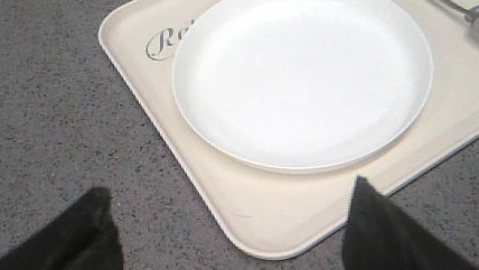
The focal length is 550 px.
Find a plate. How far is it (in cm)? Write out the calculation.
Location: (301, 75)
Endpoints: (172, 75), (431, 75)
Size in pixels = 431 - 172 = 259 px
Real size: about 18.2 cm
Depth = focal length * real size / size in pixels = 550 * 18.2 / 259 = 38.6 cm
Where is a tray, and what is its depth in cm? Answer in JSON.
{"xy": [274, 215], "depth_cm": 34.0}
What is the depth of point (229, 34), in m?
0.440
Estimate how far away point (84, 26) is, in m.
0.479
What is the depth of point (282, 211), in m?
0.341
